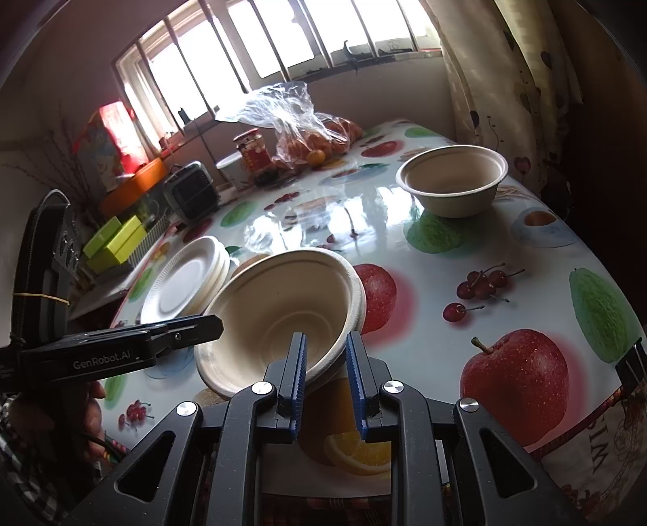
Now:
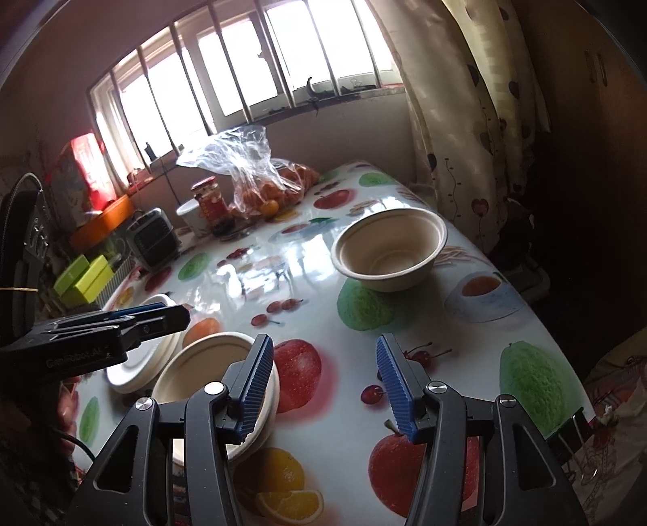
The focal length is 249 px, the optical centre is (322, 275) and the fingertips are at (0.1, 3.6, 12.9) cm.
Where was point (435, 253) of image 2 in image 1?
[498, 179]
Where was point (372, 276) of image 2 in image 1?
[443, 194]
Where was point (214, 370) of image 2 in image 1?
[275, 291]
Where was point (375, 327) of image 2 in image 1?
[446, 250]
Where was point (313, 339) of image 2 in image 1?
[383, 263]
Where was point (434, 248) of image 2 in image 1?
[496, 177]
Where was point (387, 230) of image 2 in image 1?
[447, 165]
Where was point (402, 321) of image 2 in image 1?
[472, 245]
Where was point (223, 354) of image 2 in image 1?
[287, 275]
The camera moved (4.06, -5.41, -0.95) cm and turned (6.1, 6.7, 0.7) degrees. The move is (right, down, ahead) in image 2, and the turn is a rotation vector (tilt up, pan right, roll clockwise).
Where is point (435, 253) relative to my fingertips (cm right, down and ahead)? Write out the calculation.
In image 1: (498, 179)
Lens distortion: too large to triangulate
Depth ≈ 21.6 cm
Right of the camera ≈ 10.5 cm
Down from the camera ≈ -2.1 cm
Offset = (right, down, depth) − fingertips = (10.5, -2.1, 21.6) − (0.1, 3.6, 12.9) = (10.4, -5.7, 8.7) cm
Would closing now pinch that exact spot? no
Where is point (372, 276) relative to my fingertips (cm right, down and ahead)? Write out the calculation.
In image 1: (443, 194)
Lens distortion: too large to triangulate
Depth ≈ 22.6 cm
Right of the camera = (x − centre x) × depth / focal length = (372 − 322) × 22.6 / 249 = 4.5 cm
Down from the camera = (y − centre y) × depth / focal length = (276 − 275) × 22.6 / 249 = 0.1 cm
Offset = (right, down, depth) − fingertips = (4.5, 0.1, 22.6) − (0.1, 3.6, 12.9) = (4.4, -3.5, 9.7) cm
Would closing now pinch that exact spot? no
